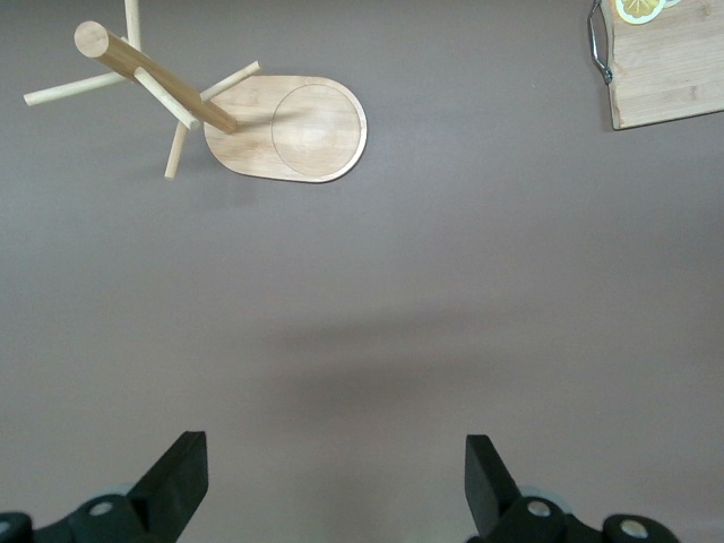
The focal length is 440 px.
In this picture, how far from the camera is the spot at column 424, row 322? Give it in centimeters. Around 62.1 cm.
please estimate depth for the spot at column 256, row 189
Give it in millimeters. Looks like 604 mm.
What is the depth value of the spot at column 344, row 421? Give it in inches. Looks like 25.4 in.
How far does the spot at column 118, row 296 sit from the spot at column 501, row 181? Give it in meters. That's roughly 0.566 m.
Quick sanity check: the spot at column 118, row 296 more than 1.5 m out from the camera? no
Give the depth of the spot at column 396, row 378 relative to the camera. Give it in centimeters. The depth is 63.4 cm.
